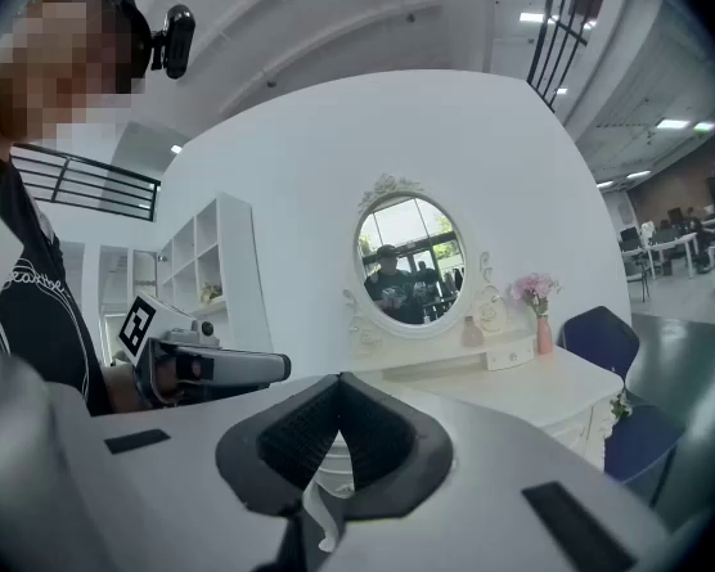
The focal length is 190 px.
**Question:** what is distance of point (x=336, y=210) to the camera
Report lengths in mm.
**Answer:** about 894 millimeters

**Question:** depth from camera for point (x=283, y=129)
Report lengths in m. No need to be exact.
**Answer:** about 1.04 meters

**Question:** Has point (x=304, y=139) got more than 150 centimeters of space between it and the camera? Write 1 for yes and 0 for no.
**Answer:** 0

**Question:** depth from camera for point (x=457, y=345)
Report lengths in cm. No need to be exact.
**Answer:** about 71 centimeters

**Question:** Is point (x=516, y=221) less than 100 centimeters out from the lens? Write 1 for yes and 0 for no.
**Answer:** 1

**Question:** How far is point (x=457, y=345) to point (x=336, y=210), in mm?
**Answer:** about 795 millimeters

